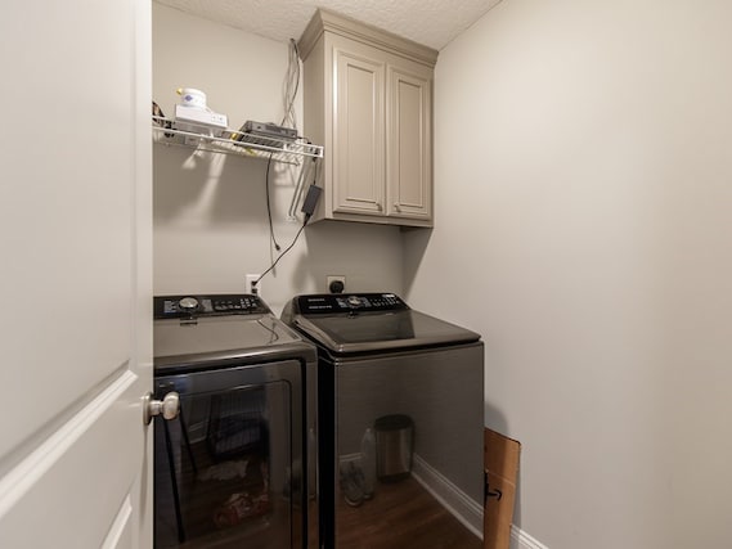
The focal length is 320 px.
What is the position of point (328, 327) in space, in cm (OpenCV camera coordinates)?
(-16, 22, 135)

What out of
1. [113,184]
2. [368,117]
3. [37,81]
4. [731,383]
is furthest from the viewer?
[368,117]

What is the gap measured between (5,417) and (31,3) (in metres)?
0.34

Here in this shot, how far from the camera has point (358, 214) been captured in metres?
1.65

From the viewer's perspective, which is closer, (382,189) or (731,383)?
(731,383)

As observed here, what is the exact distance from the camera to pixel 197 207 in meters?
1.58

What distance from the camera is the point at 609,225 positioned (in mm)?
1115

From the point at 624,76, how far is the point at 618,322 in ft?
2.72

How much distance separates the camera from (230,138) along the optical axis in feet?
5.02

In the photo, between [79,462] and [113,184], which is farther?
[113,184]

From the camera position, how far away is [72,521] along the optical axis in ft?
1.10

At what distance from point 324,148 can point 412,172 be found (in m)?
0.53

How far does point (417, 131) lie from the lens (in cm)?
182

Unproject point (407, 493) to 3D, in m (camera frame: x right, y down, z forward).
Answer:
(0.15, 0.80, 1.16)

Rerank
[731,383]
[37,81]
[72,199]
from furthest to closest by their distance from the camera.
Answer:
[731,383]
[72,199]
[37,81]

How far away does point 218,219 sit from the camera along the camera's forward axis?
1622mm

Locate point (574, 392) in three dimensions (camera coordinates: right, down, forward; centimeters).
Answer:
(79, 45, 121)

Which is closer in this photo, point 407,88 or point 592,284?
point 592,284

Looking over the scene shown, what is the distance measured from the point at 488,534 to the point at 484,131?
1860 millimetres

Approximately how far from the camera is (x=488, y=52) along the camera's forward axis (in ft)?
5.10

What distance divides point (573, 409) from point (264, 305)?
4.53 ft

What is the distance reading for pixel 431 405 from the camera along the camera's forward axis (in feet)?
4.01

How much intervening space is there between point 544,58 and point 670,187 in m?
0.73
